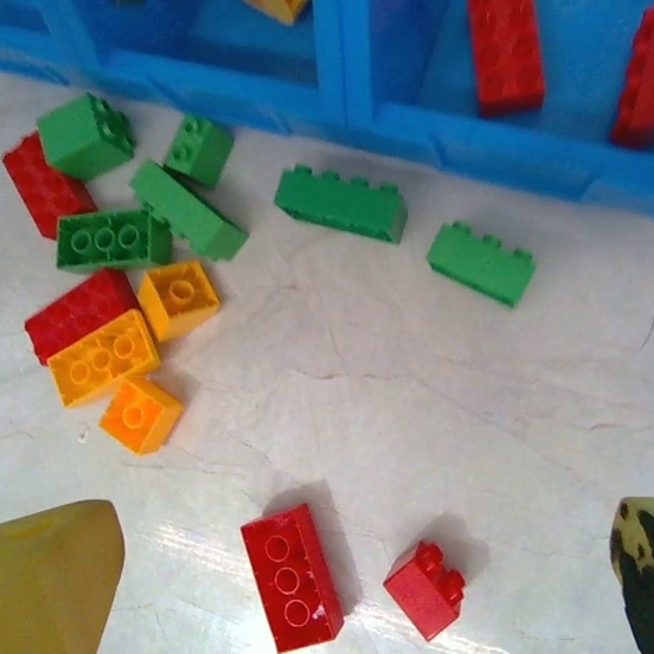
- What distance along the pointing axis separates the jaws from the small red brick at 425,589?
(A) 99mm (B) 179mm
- A
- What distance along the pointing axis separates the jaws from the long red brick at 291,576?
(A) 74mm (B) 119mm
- B
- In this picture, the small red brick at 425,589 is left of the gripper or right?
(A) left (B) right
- B
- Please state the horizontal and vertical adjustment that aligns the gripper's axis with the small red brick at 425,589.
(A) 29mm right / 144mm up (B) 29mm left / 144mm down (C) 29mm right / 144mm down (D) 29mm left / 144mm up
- C
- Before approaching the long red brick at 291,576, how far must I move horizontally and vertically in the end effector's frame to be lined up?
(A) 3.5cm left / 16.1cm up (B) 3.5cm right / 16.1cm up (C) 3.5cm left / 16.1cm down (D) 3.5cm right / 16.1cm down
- C
